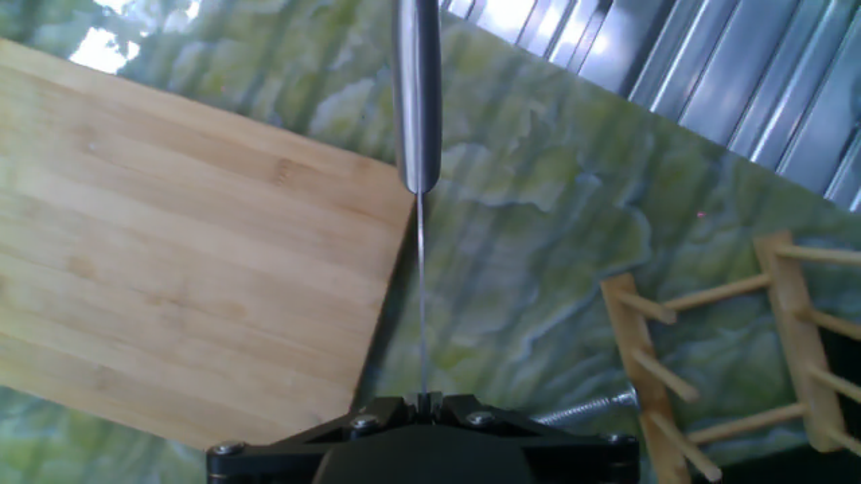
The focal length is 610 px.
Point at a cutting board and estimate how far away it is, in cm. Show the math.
Pixel: (202, 230)
Edges: (111, 420), (212, 107)
Size in pixels = sqrt((212 - 111)^2 + (420 - 107)^2) = 329 px
Physical size ≈ 23.6 cm
Distance = focal length * physical size / size in pixels = 610 * 23.6 / 329 = 43.8 cm
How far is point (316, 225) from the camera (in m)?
0.427
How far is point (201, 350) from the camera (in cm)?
43.5
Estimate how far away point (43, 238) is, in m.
0.431
